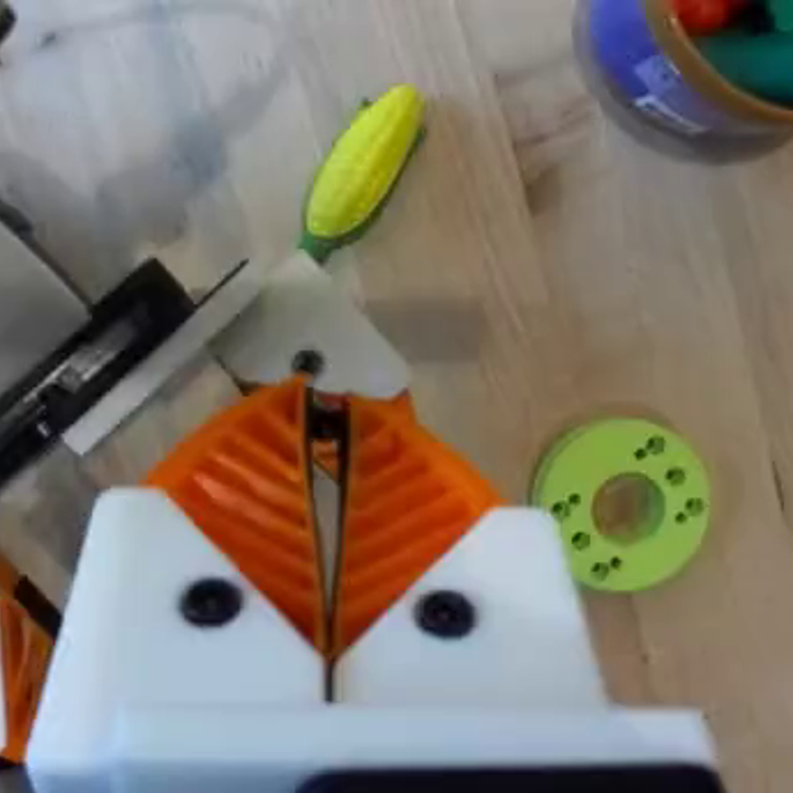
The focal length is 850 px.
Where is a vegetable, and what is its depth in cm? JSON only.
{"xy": [365, 162], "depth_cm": 39.0}
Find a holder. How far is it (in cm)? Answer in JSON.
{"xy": [307, 353], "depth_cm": 25.2}
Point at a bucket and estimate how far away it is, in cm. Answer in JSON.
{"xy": [642, 81], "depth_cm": 37.8}
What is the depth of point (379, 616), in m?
0.143
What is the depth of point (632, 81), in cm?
38.4
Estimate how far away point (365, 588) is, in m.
0.151
